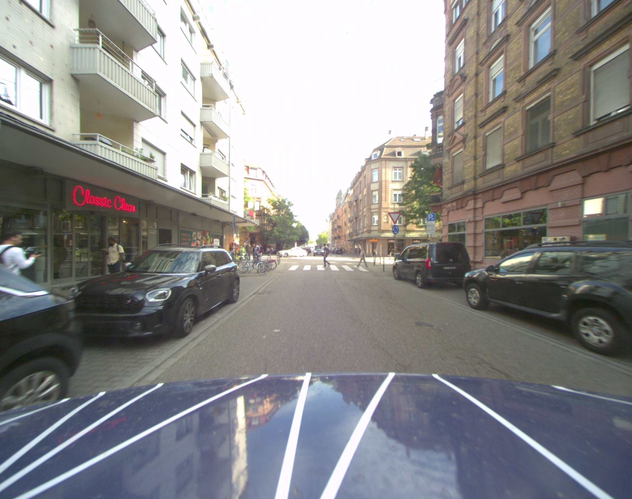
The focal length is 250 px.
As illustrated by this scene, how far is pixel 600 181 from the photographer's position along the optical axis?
26.2 ft

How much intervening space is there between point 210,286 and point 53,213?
6.33 metres

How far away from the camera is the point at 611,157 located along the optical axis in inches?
302

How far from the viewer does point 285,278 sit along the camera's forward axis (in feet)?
42.7

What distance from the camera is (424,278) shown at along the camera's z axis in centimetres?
934

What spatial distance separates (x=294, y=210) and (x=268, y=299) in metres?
39.7

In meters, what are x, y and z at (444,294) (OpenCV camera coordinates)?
(4.79, 1.68, 9.42)

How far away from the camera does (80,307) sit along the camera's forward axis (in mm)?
3437

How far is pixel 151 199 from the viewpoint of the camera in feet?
32.5

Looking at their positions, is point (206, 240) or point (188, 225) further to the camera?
point (206, 240)

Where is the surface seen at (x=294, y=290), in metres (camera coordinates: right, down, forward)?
(-0.86, 1.60, 9.54)

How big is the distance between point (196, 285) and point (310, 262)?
19843mm

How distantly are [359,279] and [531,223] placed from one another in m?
13.0

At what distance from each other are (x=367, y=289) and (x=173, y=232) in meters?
10.3

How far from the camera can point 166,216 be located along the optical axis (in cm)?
1218

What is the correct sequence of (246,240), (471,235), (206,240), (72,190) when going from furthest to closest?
1. (246,240)
2. (206,240)
3. (471,235)
4. (72,190)

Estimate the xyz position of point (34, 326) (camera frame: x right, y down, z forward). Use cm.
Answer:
(-243, 67, 204)

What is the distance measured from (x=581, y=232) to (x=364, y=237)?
31402mm

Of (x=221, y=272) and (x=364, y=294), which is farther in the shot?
(x=364, y=294)

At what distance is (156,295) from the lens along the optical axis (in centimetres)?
374

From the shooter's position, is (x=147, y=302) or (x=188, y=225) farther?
(x=188, y=225)

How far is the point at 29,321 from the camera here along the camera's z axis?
6.76ft

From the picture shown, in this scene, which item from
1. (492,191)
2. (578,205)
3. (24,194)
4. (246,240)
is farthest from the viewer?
(246,240)
